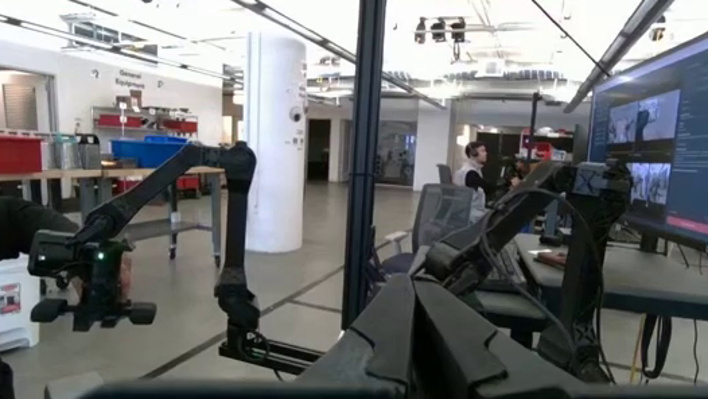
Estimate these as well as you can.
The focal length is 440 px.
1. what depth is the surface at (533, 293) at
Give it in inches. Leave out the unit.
43.0
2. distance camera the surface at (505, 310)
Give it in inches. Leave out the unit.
40.3
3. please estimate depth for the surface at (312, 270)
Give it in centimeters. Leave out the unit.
417.2
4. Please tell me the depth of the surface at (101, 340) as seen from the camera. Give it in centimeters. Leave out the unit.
266.8
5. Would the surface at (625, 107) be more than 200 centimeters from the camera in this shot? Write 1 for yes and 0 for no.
0
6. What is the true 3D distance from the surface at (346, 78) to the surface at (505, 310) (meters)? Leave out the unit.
4.597
